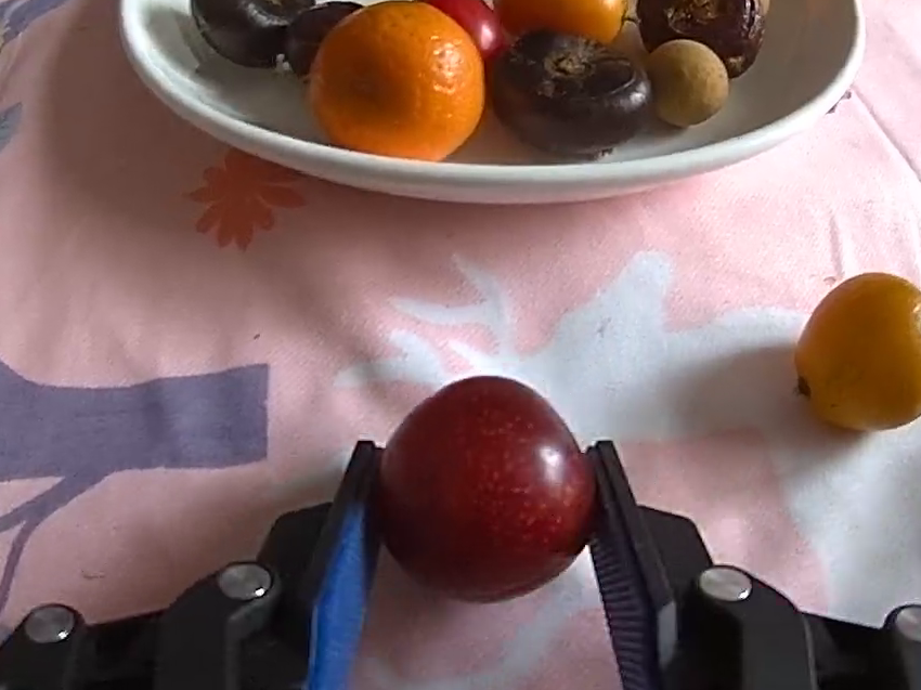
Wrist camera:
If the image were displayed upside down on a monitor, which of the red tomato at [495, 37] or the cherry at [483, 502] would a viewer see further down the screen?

The red tomato

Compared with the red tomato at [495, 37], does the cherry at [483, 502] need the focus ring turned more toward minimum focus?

Yes

